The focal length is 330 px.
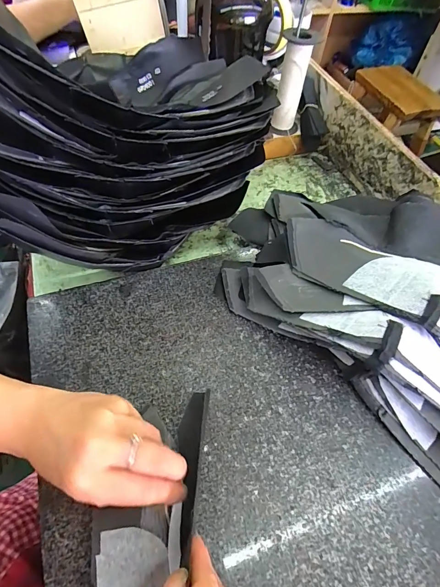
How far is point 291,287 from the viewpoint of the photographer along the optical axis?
1.166 feet

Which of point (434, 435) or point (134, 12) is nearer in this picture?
point (434, 435)

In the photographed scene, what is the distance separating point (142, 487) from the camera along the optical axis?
0.209 meters

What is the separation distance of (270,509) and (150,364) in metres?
0.168

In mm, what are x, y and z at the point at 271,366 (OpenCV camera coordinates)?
(54, 76, 343)

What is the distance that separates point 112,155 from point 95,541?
318 mm

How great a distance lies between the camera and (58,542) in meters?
0.252

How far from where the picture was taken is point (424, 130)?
4.759 ft

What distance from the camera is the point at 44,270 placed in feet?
1.405

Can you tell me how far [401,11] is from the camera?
5.808ft

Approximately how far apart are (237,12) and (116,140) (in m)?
0.384

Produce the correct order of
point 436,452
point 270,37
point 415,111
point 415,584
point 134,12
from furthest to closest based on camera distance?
1. point 415,111
2. point 270,37
3. point 134,12
4. point 436,452
5. point 415,584

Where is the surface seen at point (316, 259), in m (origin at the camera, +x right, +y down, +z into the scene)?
(0.105, -0.037, 0.359)

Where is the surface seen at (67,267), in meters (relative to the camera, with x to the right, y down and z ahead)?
(-0.202, -0.034, 0.435)

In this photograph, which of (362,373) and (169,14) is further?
(169,14)

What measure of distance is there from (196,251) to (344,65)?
88.41 inches

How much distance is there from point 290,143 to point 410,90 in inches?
48.93

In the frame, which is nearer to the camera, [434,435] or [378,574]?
[378,574]

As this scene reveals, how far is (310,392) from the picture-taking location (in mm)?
329

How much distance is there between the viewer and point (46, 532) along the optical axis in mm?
255

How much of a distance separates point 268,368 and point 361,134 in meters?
0.426

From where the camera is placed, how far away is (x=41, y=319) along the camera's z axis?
357mm

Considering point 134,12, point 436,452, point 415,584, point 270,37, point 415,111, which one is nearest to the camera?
point 415,584
